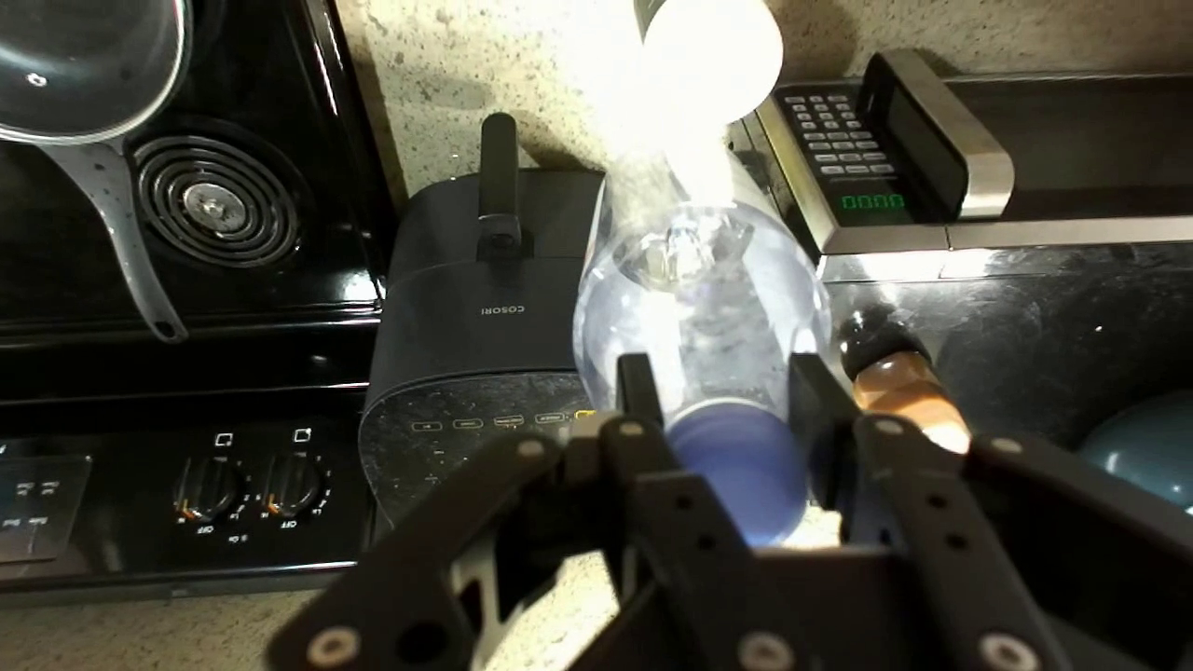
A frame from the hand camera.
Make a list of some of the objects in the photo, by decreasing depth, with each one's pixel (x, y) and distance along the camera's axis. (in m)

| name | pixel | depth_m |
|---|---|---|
| black electric stove | [225, 458] | 0.613 |
| teal bowl | [1148, 445] | 0.554 |
| black air fryer | [473, 342] | 0.530 |
| gray frying pan | [76, 76] | 0.525 |
| bottle with black cap | [889, 371] | 0.522 |
| silver microwave | [1033, 234] | 0.469 |
| white round lid | [707, 62] | 0.431 |

